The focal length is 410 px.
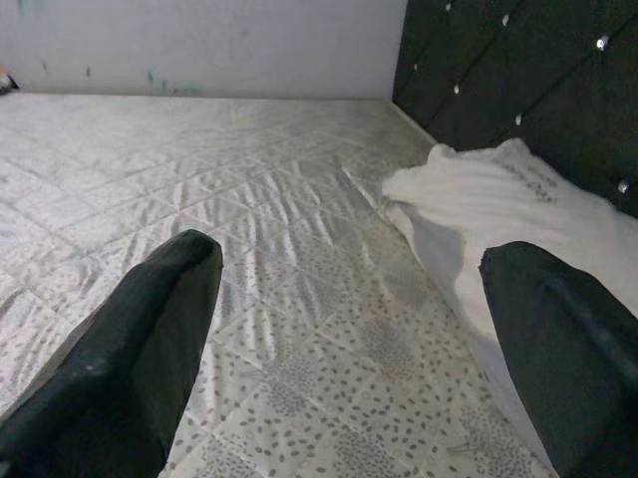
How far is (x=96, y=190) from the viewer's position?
2.709 ft

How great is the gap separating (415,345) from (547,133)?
522 mm

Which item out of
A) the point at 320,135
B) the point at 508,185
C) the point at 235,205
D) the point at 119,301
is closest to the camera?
the point at 119,301

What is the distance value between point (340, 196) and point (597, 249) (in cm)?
50.1

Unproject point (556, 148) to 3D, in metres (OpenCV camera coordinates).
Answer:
(0.454, -0.163, 0.776)

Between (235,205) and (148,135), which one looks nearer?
(235,205)

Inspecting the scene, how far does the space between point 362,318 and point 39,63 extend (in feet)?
4.230

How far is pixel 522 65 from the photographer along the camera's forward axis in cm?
84.4

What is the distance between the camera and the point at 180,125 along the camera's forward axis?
114.4 cm

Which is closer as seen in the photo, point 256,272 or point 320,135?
point 256,272

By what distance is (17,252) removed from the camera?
0.655 m

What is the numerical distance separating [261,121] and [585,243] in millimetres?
938

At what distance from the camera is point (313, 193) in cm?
89.6

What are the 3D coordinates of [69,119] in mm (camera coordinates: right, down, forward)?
(-686, -312, 1111)

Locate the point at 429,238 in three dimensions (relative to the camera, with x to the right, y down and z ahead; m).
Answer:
(0.178, 0.007, 0.661)

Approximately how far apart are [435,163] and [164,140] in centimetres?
69.2

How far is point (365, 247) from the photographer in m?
0.750

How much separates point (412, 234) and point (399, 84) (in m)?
0.872

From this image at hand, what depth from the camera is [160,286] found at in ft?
0.232

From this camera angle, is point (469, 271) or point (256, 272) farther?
point (256, 272)

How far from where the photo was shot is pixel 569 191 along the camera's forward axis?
2.066 ft

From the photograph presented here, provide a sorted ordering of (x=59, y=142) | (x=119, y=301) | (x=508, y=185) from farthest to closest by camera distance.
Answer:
(x=59, y=142)
(x=508, y=185)
(x=119, y=301)

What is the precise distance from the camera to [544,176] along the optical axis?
2.190ft
